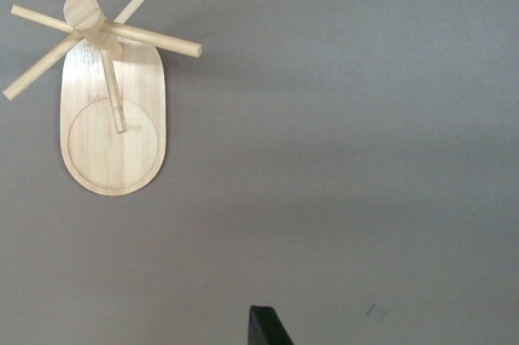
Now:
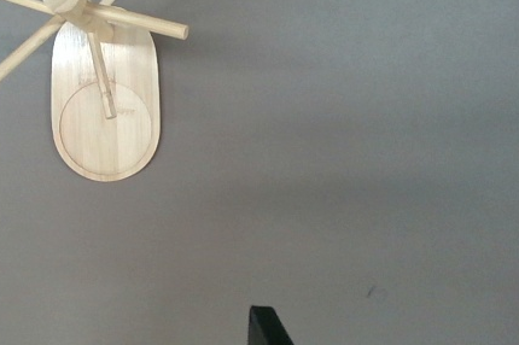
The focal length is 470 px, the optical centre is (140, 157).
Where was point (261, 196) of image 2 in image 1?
[263, 212]
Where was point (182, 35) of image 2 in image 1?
[196, 53]
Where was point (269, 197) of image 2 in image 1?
[271, 213]
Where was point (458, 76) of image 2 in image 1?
[455, 100]
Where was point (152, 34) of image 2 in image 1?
[163, 52]
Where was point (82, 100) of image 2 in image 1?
[91, 116]
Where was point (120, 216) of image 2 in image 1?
[124, 230]
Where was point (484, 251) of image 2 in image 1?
[482, 271]
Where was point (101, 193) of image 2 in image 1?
[107, 207]
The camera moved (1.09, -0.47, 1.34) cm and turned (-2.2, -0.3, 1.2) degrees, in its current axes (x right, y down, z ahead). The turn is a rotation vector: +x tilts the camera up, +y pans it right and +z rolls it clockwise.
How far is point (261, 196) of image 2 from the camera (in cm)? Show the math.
Match in image 1: (263, 212)
Lens distortion: small
With the camera's turn undone = (263, 212) rotated by (2.2, 0.3, -1.2) degrees = (266, 191)
Disparity in x = 266 - 261 = 5 px, too small to triangulate
Depth by eye ≈ 61.8 cm
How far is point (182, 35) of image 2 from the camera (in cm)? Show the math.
Match in image 1: (196, 53)
Lens distortion: small
With the camera's turn undone = (196, 53) rotated by (2.2, 0.3, -1.2) degrees = (197, 33)
Disparity in x = 197 - 182 = 15 px
Pixels from centre = 197 - 140 = 57 px
Depth = (focal length · move right - pixels from centre · move ahead) / disparity = (470 · 1.09 - 57 · 1.34) / 15 = (512.3 - 76.38) / 15 = 435.92 / 15 = 29.1 cm
